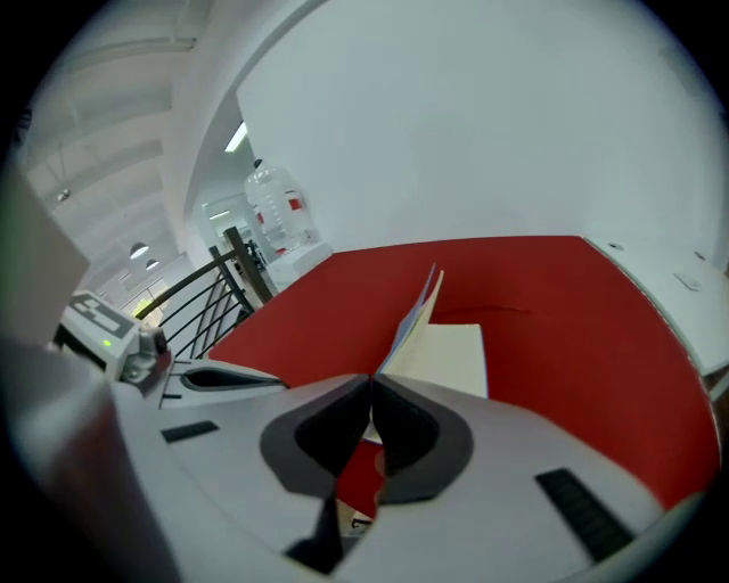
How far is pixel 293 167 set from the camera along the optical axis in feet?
2.62

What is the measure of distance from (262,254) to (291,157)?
4.55 m

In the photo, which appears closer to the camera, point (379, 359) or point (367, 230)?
point (379, 359)

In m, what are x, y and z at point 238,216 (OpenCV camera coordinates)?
(-3.531, -1.991, 3.847)

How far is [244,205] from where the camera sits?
3.83m

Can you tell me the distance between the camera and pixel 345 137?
605 mm

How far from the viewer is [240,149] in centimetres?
293.9

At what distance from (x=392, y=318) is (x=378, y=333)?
49mm

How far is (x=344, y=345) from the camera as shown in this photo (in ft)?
1.12

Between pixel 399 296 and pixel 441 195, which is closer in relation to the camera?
pixel 399 296

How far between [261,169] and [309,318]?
828 mm

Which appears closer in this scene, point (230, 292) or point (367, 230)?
point (367, 230)

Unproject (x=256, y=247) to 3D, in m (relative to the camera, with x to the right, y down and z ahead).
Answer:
(-3.241, -1.227, 4.447)

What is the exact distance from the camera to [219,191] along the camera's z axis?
311.2 cm

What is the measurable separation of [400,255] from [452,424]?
65.4 cm

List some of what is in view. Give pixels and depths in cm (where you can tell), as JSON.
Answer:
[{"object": "cover", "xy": [416, 310]}, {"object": "page", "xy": [452, 351], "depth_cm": 24.7}]

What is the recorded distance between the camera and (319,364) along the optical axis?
12.36 inches

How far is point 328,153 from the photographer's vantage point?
678 mm
